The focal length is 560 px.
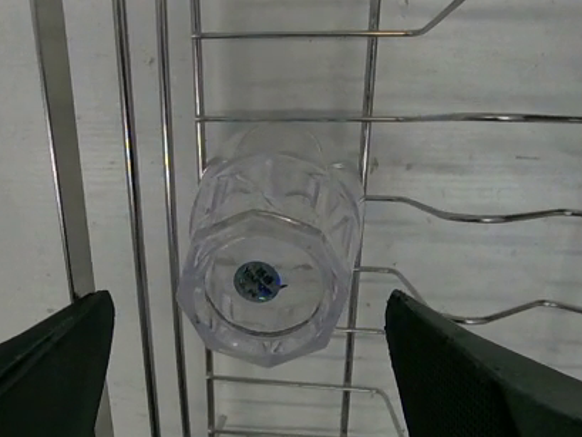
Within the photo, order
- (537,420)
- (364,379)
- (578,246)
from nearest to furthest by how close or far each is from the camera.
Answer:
(537,420) → (578,246) → (364,379)

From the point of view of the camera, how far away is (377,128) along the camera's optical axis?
23.4 centimetres

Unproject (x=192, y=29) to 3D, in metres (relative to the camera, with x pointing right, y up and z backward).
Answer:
(-0.039, 0.074, -0.217)

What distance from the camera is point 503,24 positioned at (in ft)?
0.717

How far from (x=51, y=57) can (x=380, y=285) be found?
183 millimetres

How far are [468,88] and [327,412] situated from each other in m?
0.171

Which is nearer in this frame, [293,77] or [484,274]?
[293,77]

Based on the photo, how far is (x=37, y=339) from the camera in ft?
0.348

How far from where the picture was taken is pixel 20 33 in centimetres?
21.8

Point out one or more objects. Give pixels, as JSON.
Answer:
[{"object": "clear tumbler", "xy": [268, 256]}]

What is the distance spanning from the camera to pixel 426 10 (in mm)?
216

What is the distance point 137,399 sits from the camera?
288 mm

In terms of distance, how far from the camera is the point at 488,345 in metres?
0.108

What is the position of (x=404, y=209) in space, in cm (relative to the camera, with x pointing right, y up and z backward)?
(4.9, 0.4, -24.7)

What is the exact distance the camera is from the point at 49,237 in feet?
0.828

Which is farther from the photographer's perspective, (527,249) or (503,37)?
(527,249)

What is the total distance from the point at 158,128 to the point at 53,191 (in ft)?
0.189

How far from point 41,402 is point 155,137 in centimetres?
15.3
